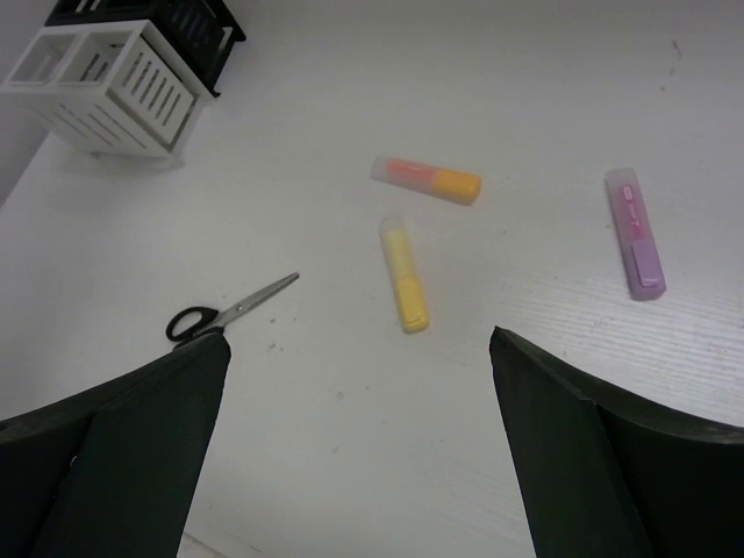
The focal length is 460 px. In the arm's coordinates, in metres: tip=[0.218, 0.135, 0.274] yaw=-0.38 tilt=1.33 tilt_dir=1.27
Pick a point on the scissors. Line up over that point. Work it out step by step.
Scissors: pixel (213, 320)
Going straight down, the gripper lands at: (465, 435)
Gap right in the image ~ -0.250 m
Gap up in the image ~ 0.125 m
Image right, in the arm's axes = (cos(yaw), sin(yaw)) = (cos(-0.38), sin(-0.38)) = (0.929, -0.371)
Image up, in the arm's axes = (-sin(yaw), cos(yaw)) = (0.371, 0.929)
Move = gap right * image right + gap up * image up = -0.250 * (0.929, -0.371) + 0.125 * (0.371, 0.929) = (-0.186, 0.209) m
Goal = tip + move = (0.218, 0.135) + (-0.186, 0.209) = (0.032, 0.344) m
Distance to move = sqrt((-0.186)**2 + 0.209**2) = 0.280 m
Lined up already (within 0.02 m)? 0.280 >= 0.02, so no
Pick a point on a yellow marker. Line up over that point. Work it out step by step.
Yellow marker: pixel (409, 291)
Going straight down, the gripper lands at: (465, 435)
Gap right in the image ~ -0.035 m
Gap up in the image ~ 0.124 m
Image right, in the arm's axes = (cos(yaw), sin(yaw)) = (cos(-0.38), sin(-0.38)) = (0.929, -0.371)
Image up, in the arm's axes = (-sin(yaw), cos(yaw)) = (0.371, 0.929)
Move = gap right * image right + gap up * image up = -0.035 * (0.929, -0.371) + 0.124 * (0.371, 0.929) = (0.013, 0.128) m
Goal = tip + move = (0.218, 0.135) + (0.013, 0.128) = (0.231, 0.263) m
Distance to move = sqrt(0.013**2 + 0.128**2) = 0.129 m
Lined up already (within 0.02 m)? 0.129 >= 0.02, so no
